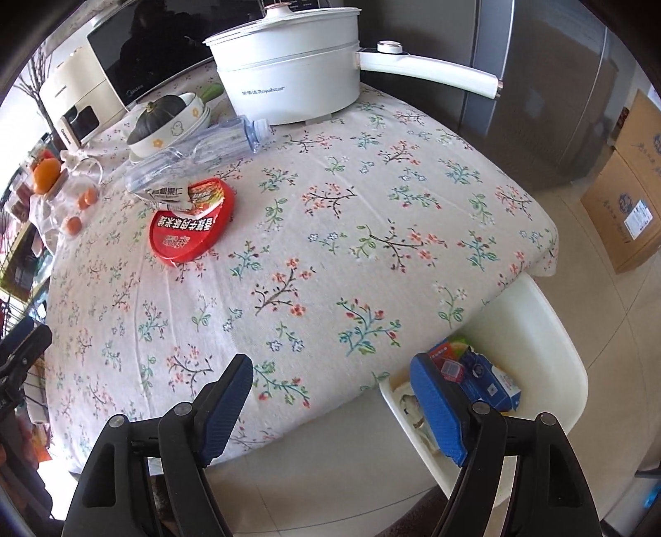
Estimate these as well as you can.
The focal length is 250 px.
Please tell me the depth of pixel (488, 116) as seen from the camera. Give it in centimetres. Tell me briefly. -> Approximately 29.2 centimetres.
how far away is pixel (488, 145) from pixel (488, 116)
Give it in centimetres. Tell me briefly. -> Somewhere around 6.1 centimetres.
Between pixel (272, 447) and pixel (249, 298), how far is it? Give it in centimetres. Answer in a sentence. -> I'd say 37.8 centimetres.
